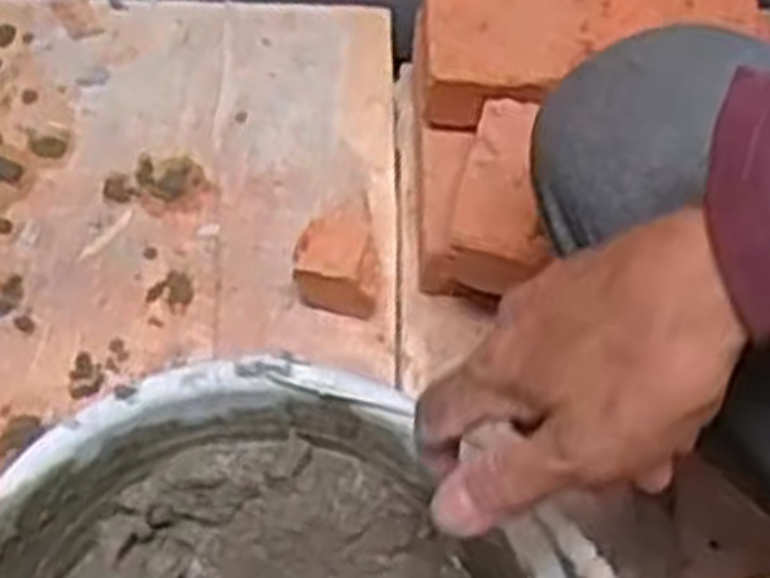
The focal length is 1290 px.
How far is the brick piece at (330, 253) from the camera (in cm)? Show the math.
Endpoints: (349, 201), (349, 318)
Actual span ~ 6.8 cm
Span in pixels = 318 - 201 = 117 px
Distance from the camera = focal length * actual span / span in pixels = 1290 * 6.8 / 117 = 75.0 cm
